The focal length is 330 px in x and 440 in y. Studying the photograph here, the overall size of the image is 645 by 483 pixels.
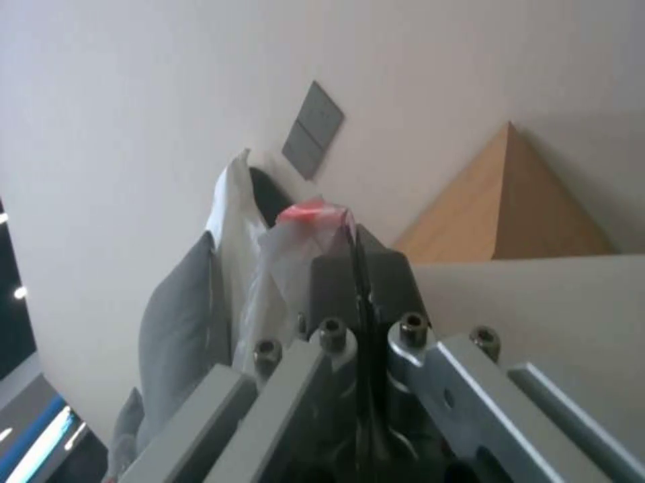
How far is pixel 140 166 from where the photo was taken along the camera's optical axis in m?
1.101

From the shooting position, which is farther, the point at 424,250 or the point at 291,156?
the point at 291,156

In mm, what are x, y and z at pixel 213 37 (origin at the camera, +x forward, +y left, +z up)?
(795, 267, 374)

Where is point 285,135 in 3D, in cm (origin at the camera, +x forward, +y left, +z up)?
(81.6, 9.5, 19.8)

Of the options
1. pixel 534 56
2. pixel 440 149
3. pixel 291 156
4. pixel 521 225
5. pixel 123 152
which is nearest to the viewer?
pixel 521 225

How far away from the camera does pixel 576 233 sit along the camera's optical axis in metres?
0.500

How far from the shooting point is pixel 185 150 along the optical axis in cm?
98.1

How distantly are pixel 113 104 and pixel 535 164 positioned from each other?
116.7 cm

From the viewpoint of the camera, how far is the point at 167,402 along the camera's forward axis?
0.510 meters

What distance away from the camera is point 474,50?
55.7cm

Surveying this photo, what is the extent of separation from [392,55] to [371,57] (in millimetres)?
43

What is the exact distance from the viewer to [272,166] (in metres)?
0.870

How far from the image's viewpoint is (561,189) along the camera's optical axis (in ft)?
1.798

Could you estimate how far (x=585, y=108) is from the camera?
51.3 cm

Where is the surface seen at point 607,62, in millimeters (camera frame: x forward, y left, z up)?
(481, -422, 200)

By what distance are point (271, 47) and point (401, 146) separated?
0.340 meters

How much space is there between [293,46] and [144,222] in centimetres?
83.2

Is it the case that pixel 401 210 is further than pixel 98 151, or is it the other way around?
pixel 98 151

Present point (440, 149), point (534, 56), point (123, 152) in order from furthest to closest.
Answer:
point (123, 152) > point (440, 149) > point (534, 56)

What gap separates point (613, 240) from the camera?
0.567 meters

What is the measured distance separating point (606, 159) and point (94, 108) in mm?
1375

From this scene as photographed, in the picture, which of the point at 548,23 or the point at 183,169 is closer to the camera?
the point at 548,23

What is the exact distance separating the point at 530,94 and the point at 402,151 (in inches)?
9.35
